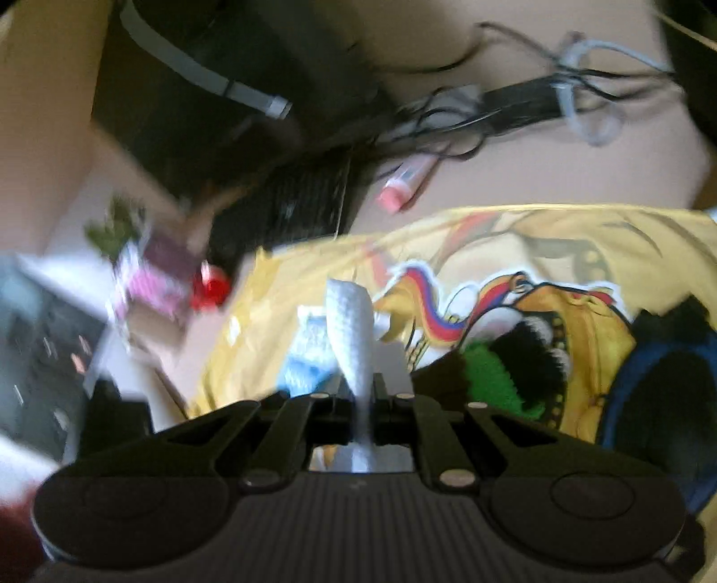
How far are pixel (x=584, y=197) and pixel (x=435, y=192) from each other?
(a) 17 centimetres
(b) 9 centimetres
(a)
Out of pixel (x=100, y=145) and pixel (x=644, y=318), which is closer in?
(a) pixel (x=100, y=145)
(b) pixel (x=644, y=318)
(b)
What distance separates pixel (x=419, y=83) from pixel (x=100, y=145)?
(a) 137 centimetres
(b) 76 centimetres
(a)
